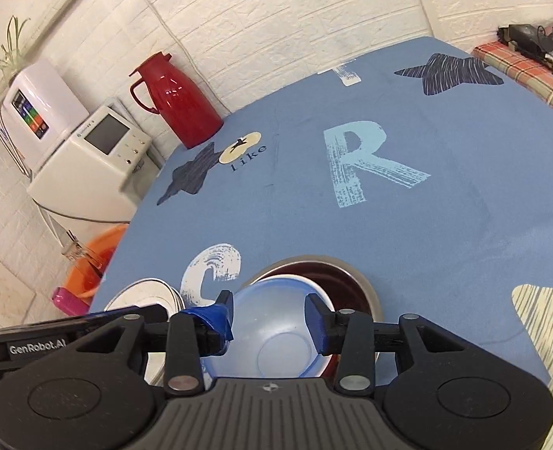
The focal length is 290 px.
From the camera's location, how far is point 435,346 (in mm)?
73

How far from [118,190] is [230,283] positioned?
634 millimetres

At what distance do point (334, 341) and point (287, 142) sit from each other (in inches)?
18.72

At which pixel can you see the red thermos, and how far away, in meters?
(178,100), 0.727 meters

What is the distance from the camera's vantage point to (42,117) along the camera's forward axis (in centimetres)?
62.6

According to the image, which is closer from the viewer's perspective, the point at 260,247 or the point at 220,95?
the point at 260,247

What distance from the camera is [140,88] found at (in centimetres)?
77.4

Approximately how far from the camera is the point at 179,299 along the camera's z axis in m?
0.323

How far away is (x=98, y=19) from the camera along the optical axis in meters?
0.610

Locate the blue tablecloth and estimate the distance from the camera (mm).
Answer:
[303,214], 369 mm

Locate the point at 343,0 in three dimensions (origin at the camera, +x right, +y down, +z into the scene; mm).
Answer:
(180, -595, 596)

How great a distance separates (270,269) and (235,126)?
585 mm

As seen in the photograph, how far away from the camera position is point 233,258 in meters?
0.378

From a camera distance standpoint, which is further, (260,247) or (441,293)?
(260,247)

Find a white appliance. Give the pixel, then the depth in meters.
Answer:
(96, 159), 0.712 meters

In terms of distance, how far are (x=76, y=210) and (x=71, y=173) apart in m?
0.169

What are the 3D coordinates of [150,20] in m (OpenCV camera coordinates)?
(-0.365, -0.596, 0.642)

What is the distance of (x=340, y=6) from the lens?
609mm

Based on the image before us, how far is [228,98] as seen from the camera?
0.827 metres

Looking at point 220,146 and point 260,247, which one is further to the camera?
point 220,146
